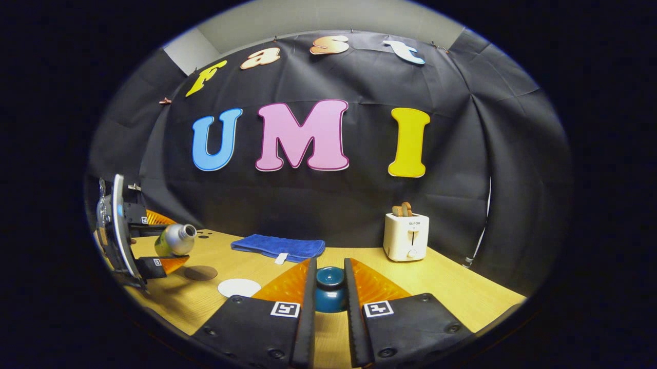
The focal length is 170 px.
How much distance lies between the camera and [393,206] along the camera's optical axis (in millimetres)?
587

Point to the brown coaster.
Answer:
(200, 272)

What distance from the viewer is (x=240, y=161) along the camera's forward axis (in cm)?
62.5

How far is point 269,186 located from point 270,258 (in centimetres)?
31.8

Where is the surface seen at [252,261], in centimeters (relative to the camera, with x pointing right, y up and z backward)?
(-25.4, -27.1, -45.0)

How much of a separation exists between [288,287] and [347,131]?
0.59m

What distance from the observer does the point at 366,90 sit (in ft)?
1.80

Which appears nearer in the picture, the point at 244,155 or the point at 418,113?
the point at 418,113

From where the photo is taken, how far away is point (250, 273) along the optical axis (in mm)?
360

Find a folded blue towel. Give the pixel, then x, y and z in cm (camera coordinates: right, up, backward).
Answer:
(277, 247), at (-19.8, -25.1, -56.2)

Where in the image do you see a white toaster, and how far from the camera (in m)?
(408, 236), 0.419 m

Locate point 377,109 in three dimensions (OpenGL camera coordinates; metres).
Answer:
(0.183, 0.350, -0.547)

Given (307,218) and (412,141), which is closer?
(412,141)

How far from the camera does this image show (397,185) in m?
0.59

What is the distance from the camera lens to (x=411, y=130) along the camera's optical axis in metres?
0.52

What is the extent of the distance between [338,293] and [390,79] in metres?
0.79

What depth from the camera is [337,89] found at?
0.57 metres

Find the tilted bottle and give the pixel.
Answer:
(177,240)

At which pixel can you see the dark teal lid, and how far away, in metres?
[330, 291], 0.091 metres

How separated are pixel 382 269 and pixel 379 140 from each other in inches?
19.47

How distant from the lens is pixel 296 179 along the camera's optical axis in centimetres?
62.5

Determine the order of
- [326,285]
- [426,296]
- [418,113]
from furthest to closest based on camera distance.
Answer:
[418,113], [326,285], [426,296]
